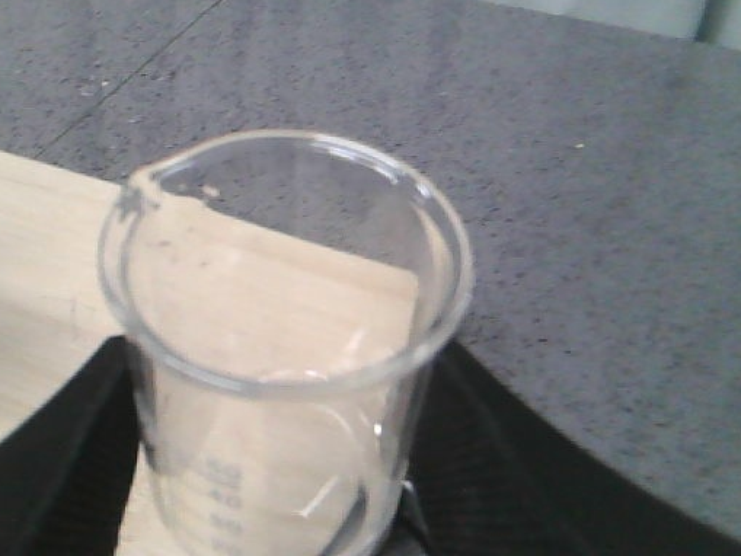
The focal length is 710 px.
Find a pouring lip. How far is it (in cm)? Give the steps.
Location: (417, 352)
Opposite edges: (286, 130), (286, 399)
Apparent size = 399 - 130 = 269 px
True size ≈ 4.0 cm
Depth = focal length × true size / apparent size = 710 × 4.0 / 269 = 10.6 cm
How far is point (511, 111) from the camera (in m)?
0.421
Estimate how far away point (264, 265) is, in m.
0.131
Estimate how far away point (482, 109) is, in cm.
42.1
